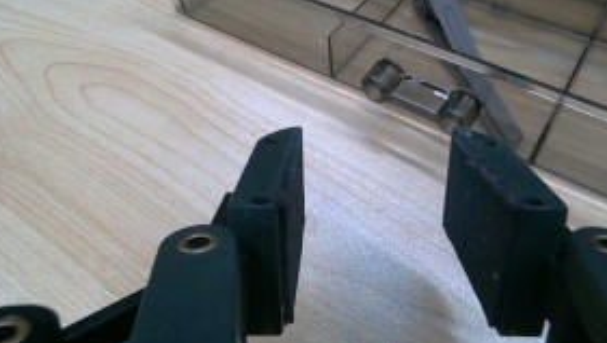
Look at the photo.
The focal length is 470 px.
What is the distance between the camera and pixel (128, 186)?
About 14.6 centimetres.
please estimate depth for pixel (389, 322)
Maybe 11.4 centimetres.
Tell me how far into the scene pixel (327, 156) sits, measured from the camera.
I'd estimate 14.6 centimetres.
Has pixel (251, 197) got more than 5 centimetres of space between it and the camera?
yes
